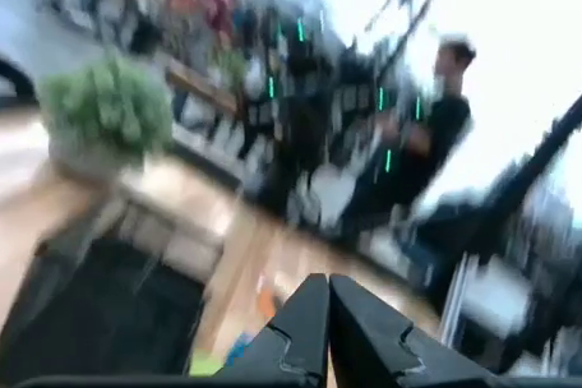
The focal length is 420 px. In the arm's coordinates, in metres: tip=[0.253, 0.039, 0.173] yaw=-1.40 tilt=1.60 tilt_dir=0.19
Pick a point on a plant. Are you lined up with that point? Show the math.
Plant: at (106, 104)
Where the gripper would land if it went straight down: below the picture
Error right in the picture ≈ -0.202 m
Error up in the picture ≈ 0.354 m
Picture right, in the arm's axes = (cos(yaw), sin(yaw)) = (cos(-1.40), sin(-1.40)) = (0.170, -0.985)
Picture up, in the arm's axes = (-sin(yaw), cos(yaw)) = (0.985, 0.170)
Move = error right · picture right + error up · picture up = -0.202 · (0.170, -0.985) + 0.354 · (0.985, 0.170) = (0.314, 0.259) m
Target = tip + move = (0.253, 0.039) + (0.314, 0.259) = (0.567, 0.298) m
Distance to move = √(0.314² + 0.259²) = 0.407 m
Lined up (within 0.02 m)? 0.407 ≥ 0.02, so no
